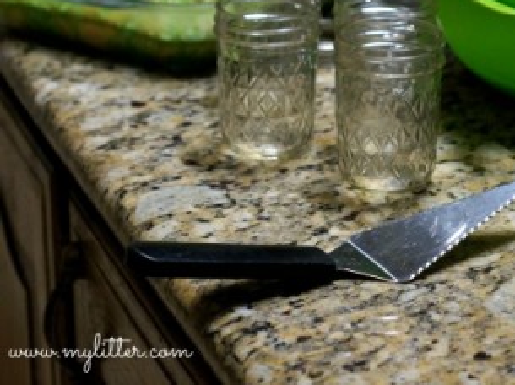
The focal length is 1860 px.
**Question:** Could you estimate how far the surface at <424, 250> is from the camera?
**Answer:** 42.3 inches

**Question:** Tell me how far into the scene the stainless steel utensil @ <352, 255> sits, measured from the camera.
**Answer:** 42.1 inches

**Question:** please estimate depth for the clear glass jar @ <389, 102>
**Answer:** 45.6 inches

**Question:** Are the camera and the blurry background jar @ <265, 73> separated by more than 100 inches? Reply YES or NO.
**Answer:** NO

